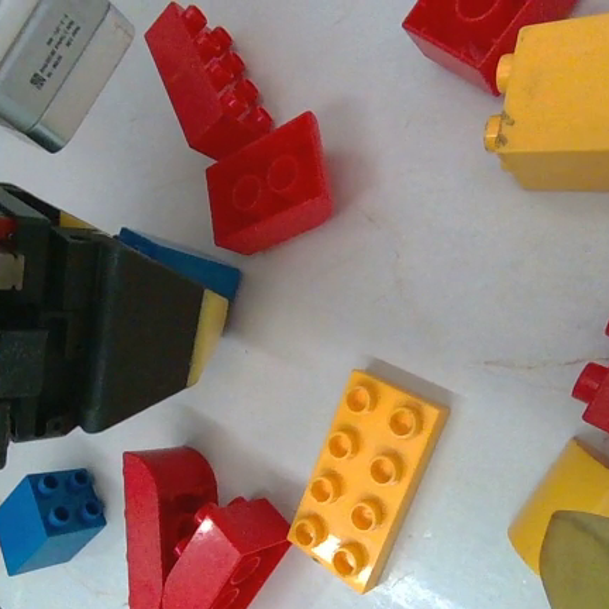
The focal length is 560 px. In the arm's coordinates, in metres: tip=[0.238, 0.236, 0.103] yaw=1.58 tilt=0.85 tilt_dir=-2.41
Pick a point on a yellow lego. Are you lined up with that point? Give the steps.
Yellow lego: pixel (384, 433)
Going straight down, the gripper lands at: (450, 482)
Error right in the image ≈ -0.016 m
Error up in the image ≈ 0.014 m
Image right, in the arm's axes = (cos(yaw), sin(yaw)) = (cos(1.58), sin(1.58)) = (-0.009, 1.000)
Image up, in the arm's axes = (-sin(yaw), cos(yaw)) = (-1.000, -0.009)
Move = error right × image right + error up × image up = -0.016 × (-0.009, 1.000) + 0.014 × (-1.000, -0.009) = (-0.014, -0.016) m
Target = tip + move = (0.238, 0.236) + (-0.014, -0.016) = (0.224, 0.220) m
Length of the move = √((-0.014)² + (-0.016)²) = 0.021 m
Lined up (within 0.02 m)? 0.021 ≥ 0.02, so no
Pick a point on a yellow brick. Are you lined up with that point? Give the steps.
Yellow brick: pixel (578, 482)
Going straight down, the gripper lands at: (450, 482)
Error right in the image ≈ 0.037 m
Error up in the image ≈ 0.004 m
Image right, in the arm's axes = (cos(yaw), sin(yaw)) = (cos(1.58), sin(1.58)) = (-0.009, 1.000)
Image up, in the arm's axes = (-sin(yaw), cos(yaw)) = (-1.000, -0.009)
Move = error right × image right + error up × image up = 0.037 × (-0.009, 1.000) + 0.004 × (-1.000, -0.009) = (-0.004, 0.037) m
Target = tip + move = (0.238, 0.236) + (-0.004, 0.037) = (0.234, 0.273) m
Length of the move = √((-0.004)² + 0.037²) = 0.037 m
Lined up (within 0.02 m)? 0.037 ≥ 0.02, so no
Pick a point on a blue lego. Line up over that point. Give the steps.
Blue lego: pixel (52, 513)
Going straight down, the gripper lands at: (450, 482)
Error right in the image ≈ -0.166 m
Error up in the image ≈ -0.024 m
Image right, in the arm's axes = (cos(yaw), sin(yaw)) = (cos(1.58), sin(1.58)) = (-0.009, 1.000)
Image up, in the arm's axes = (-sin(yaw), cos(yaw)) = (-1.000, -0.009)
Move = error right × image right + error up × image up = -0.166 × (-0.009, 1.000) + (-0.024) × (-1.000, -0.009) = (0.025, -0.166) m
Target = tip + move = (0.238, 0.236) + (0.025, -0.166) = (0.263, 0.070) m
Length of the move = √(0.025² + (-0.166)²) = 0.168 m
Already lined up (within 0.02 m)? 0.168 ≥ 0.02, so no
